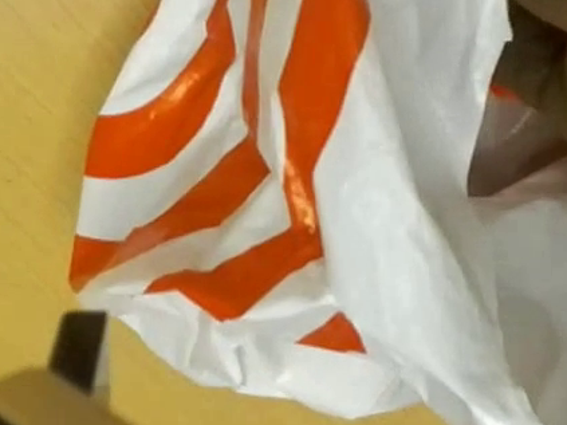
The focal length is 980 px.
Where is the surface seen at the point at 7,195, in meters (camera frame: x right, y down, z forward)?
(-0.122, -0.008, 0.425)

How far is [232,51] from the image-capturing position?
34.0cm

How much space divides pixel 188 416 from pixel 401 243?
28.8 cm

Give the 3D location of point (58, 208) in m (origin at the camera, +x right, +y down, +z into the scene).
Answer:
(-0.101, -0.002, 0.430)

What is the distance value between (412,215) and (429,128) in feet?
0.075

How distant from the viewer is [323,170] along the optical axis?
0.253 meters

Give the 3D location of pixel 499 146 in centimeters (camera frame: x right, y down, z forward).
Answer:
(7.8, -2.4, 36.9)

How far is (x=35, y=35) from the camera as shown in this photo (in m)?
0.381

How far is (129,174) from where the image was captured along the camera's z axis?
363mm

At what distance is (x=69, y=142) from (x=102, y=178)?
2.14 inches

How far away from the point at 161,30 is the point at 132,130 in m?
0.041

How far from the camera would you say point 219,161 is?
0.355 m

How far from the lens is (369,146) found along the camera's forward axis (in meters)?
0.245

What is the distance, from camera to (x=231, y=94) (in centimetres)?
34.7

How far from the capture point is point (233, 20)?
332mm

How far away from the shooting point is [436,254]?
0.831 feet
